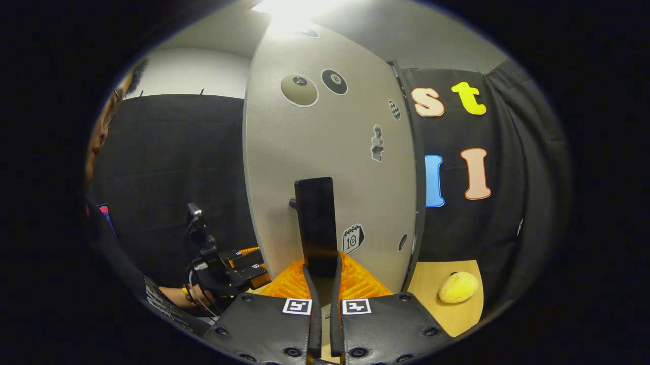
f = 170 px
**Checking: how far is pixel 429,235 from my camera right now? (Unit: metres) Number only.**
0.706

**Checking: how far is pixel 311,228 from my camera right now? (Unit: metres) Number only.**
0.109

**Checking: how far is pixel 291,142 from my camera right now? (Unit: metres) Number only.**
0.127

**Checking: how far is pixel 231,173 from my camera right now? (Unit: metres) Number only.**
0.944

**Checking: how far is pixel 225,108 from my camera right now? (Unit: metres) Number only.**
0.870

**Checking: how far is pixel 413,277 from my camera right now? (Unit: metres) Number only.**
0.577

